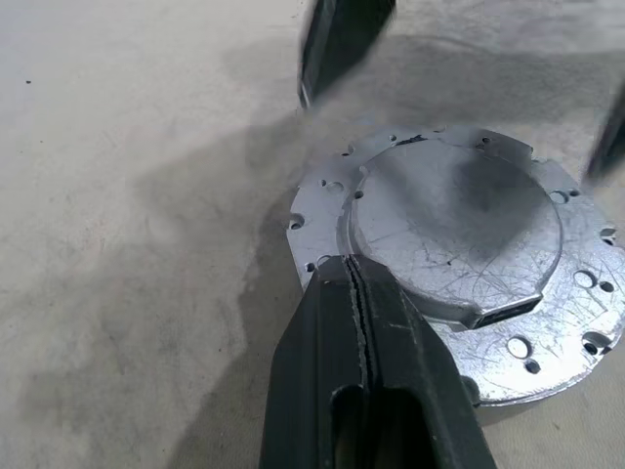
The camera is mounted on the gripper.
Operator: I want the one farther from the camera, the lid at (460, 224) or the surface at (112, 261). Answer in a sentence.
Robot: The surface at (112, 261) is the farther one.
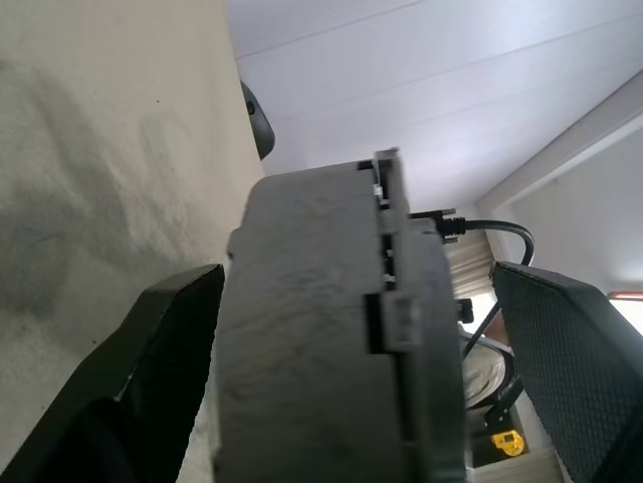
Operator: I want the one farther from the camera, the housing at (322, 331) or the surface at (141, 259). Answer in a sentence.
Robot: The surface at (141, 259) is the farther one.
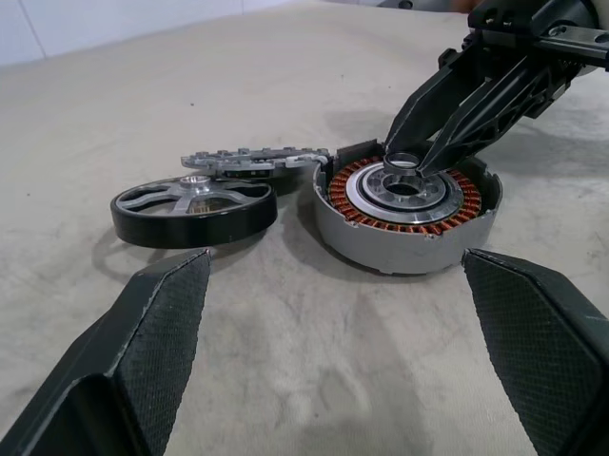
Operator: I want the one farther from the camera, the surface at (552, 353) or the surface at (378, 303). Answer in a sentence.
Robot: The surface at (378, 303) is the farther one.
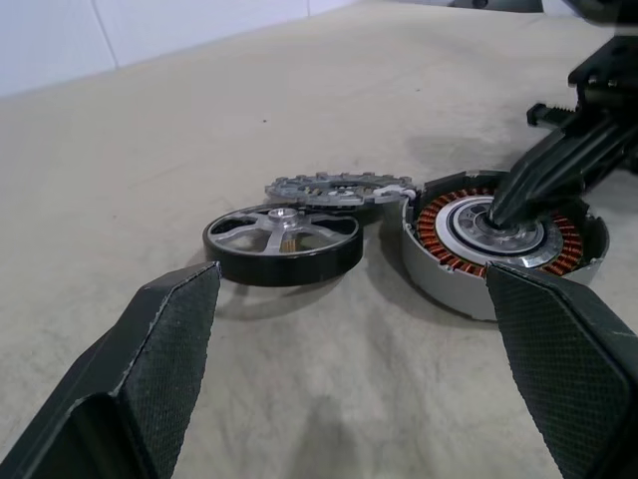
Operator: I want the one farther from the camera, the surface at (491, 418) or the rotor at (285, 245). Answer in a sentence.
Robot: The rotor at (285, 245) is the farther one.
